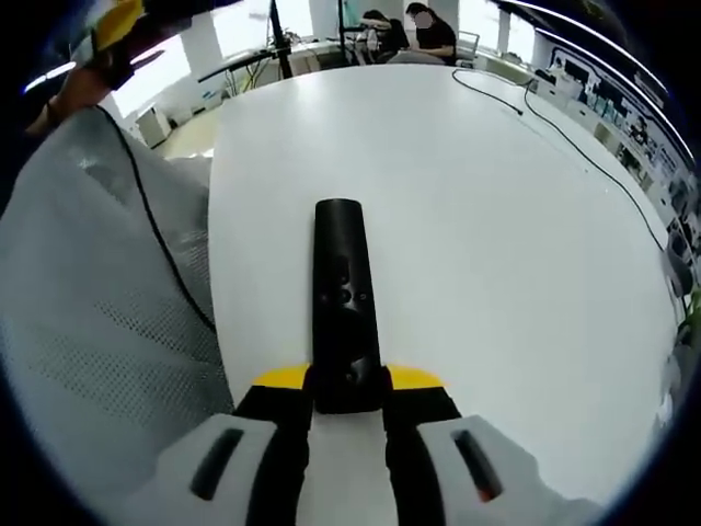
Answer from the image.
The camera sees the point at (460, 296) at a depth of 5.6 inches.
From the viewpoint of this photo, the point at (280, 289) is 6.2 inches away.
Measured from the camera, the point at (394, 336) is 5.3 inches away.
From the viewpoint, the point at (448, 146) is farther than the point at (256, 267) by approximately 2.8 inches.
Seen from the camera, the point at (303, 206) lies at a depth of 7.8 inches.
